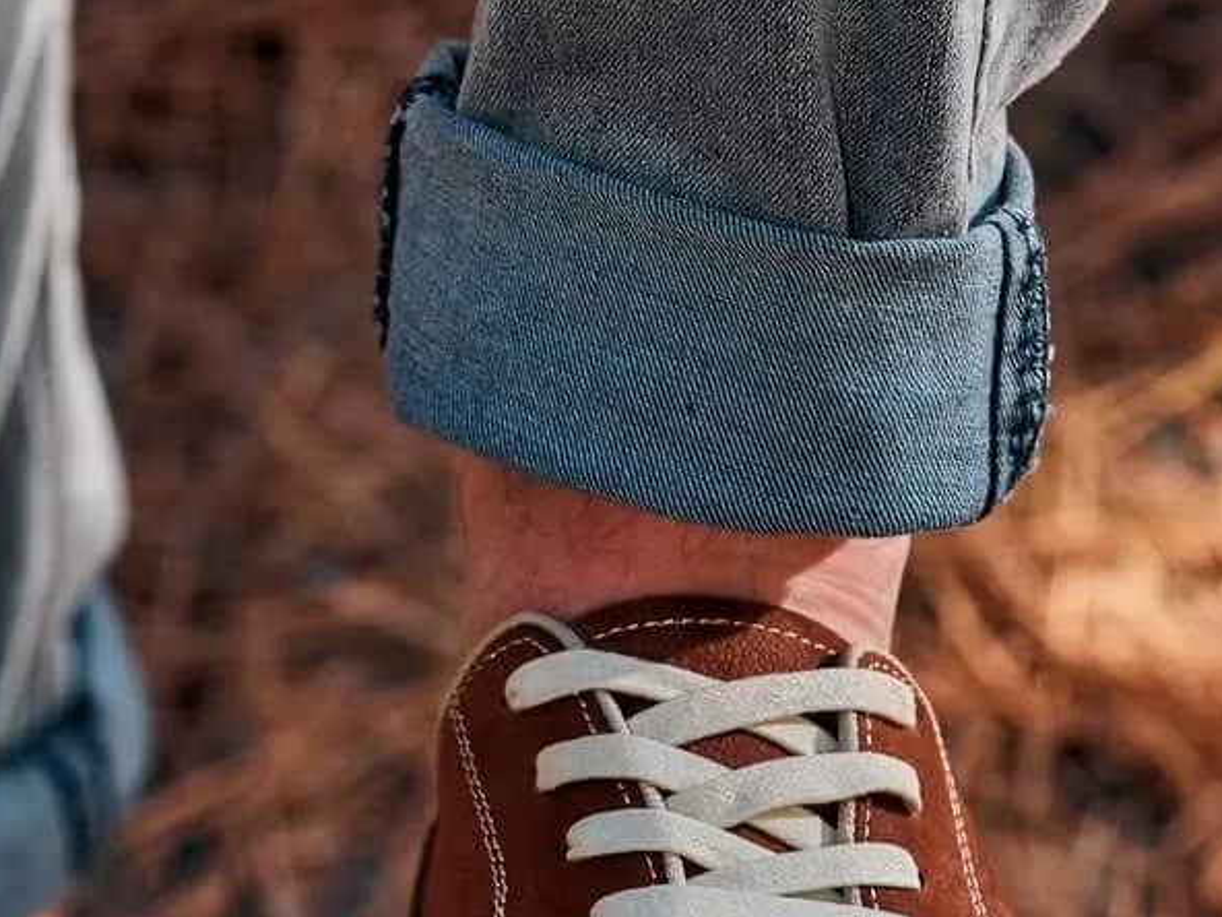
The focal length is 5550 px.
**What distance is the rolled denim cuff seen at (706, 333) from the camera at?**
Roughly 77.7 cm

